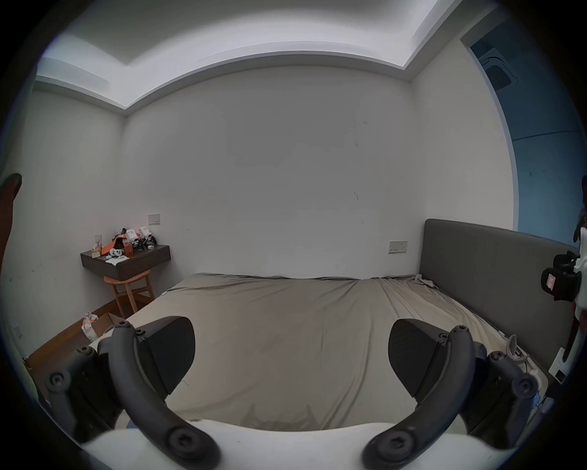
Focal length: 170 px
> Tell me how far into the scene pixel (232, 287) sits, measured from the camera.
It's roughly 113.6 centimeters from the lens.
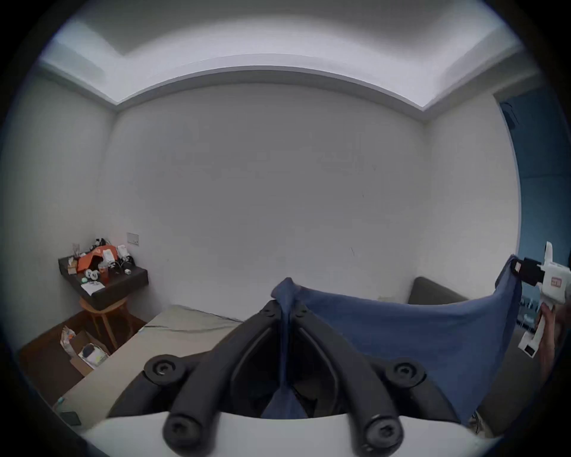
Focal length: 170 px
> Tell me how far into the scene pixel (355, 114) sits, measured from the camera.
It's roughly 102.6 centimeters from the lens.
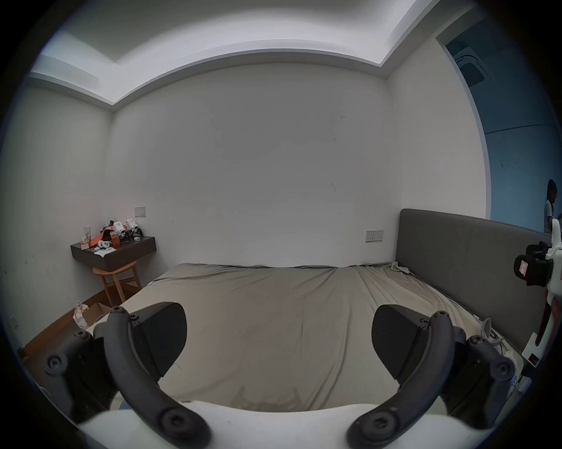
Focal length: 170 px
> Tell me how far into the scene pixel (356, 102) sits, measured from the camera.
It's roughly 110.8 centimeters from the lens.
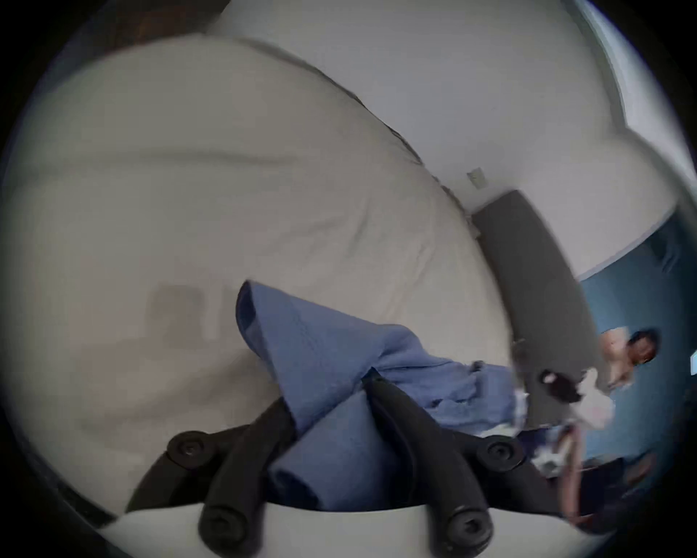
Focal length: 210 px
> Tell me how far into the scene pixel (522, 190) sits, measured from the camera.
It's roughly 111.5 centimeters from the lens.
